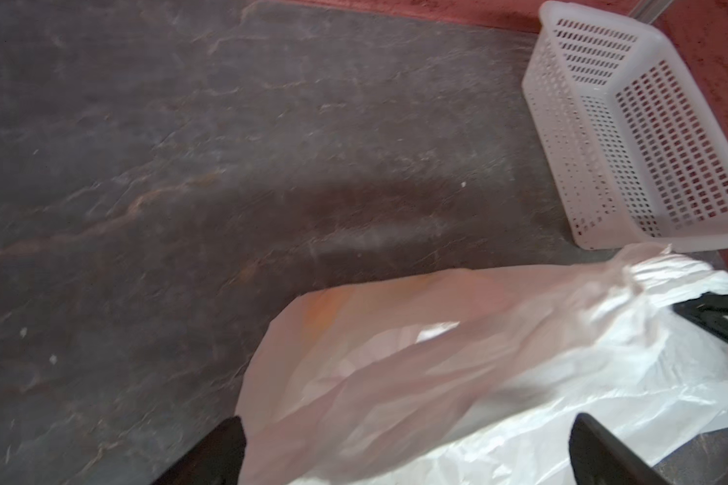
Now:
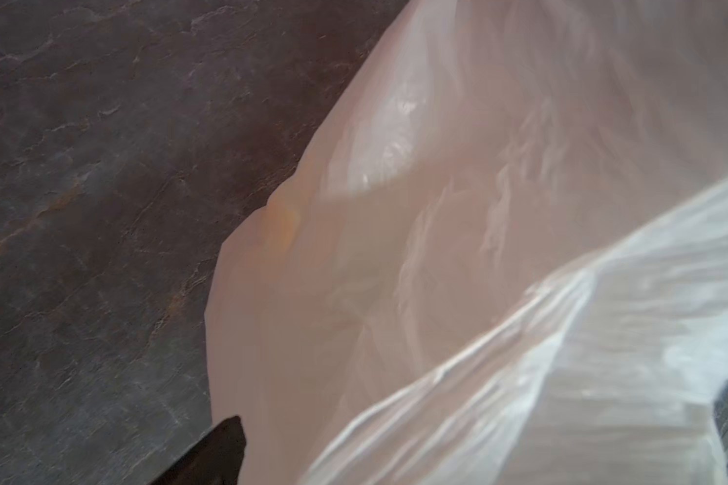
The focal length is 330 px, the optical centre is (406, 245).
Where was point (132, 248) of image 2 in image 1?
[233, 224]
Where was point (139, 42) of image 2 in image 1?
[287, 107]
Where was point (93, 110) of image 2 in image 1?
[244, 134]
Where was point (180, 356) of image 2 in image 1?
[236, 308]
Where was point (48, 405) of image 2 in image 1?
[137, 307]
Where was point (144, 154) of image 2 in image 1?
[264, 170]
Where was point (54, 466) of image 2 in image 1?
[121, 353]
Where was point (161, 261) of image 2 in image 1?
[248, 239]
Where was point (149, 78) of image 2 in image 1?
[285, 128]
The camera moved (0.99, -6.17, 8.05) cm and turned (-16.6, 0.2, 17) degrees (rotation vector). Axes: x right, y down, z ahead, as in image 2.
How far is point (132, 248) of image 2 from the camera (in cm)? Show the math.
Same point in image 1: (233, 224)
Lens distortion: small
With the camera's turn undone = (233, 224) rotated by (16.6, -0.2, -17) degrees = (212, 181)
Parallax in x = 212 - 132 = 80 px
Pixels from centre = 212 - 406 = -194 px
Depth = (focal length * move right - pixels from centre * move ahead) / parallax = (330 * 0.99 - (-194) * 8.05) / 80 = (326.7 - (-1561.7)) / 80 = 1888.4 / 80 = 23.6 cm
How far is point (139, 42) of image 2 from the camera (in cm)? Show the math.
Same point in image 1: (287, 107)
Lens distortion: small, but non-square pixels can throw off triangulation
Depth by eye ~ 25.4 cm
